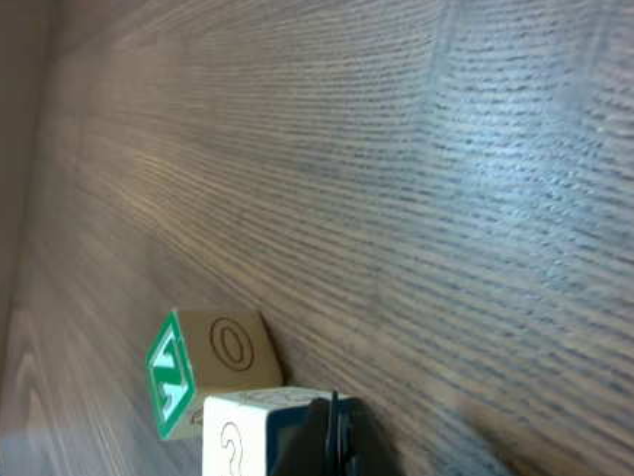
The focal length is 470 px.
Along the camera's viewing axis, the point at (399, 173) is 11.8 centimeters out.
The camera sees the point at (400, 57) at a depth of 12.1 centimeters.
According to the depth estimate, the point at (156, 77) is 26.5 centimeters from the camera.
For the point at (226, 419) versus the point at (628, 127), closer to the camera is the point at (628, 127).
